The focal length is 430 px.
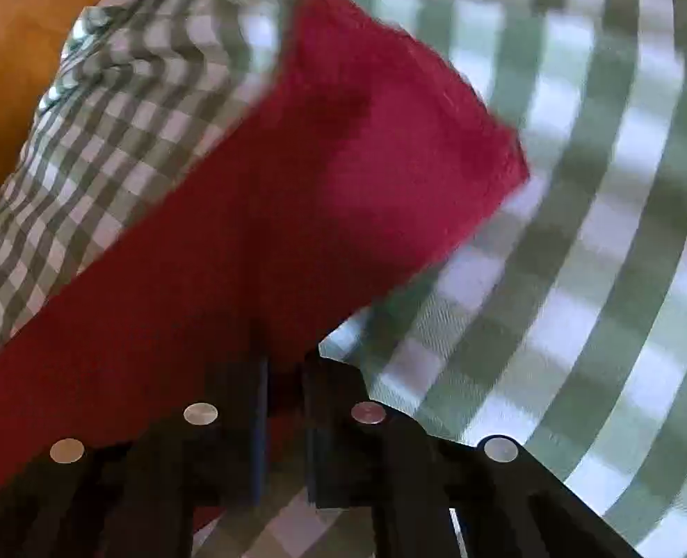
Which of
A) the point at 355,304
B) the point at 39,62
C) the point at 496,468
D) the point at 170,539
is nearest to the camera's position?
the point at 170,539

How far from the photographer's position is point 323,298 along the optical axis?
4.77 inches

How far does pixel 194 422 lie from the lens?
0.260 ft

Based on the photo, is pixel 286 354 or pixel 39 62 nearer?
pixel 286 354

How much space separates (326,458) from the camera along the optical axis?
0.080m

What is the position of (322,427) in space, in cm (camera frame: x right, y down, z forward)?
(-0.4, 3.1, 8.5)

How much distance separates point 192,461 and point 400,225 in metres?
0.081

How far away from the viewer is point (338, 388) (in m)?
0.098

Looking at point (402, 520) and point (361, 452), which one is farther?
point (361, 452)

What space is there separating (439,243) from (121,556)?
0.335 ft

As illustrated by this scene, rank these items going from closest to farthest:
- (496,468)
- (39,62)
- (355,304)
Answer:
(496,468)
(355,304)
(39,62)

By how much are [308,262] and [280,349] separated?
26mm

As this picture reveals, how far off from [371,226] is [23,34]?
337 millimetres

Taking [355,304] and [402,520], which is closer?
[402,520]

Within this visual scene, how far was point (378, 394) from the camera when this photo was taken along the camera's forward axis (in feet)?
0.374

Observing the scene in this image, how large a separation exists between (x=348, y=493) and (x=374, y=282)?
0.060m

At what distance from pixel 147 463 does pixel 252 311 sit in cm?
6.5

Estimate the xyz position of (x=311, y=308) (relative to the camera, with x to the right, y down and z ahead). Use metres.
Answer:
(-0.009, 0.008, 0.121)

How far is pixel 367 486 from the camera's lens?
0.076 metres

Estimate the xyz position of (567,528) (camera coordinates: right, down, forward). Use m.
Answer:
(0.041, 0.045, 0.059)

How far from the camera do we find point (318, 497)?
0.073 meters

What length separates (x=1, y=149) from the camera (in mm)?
265

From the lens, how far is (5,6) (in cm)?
20.7
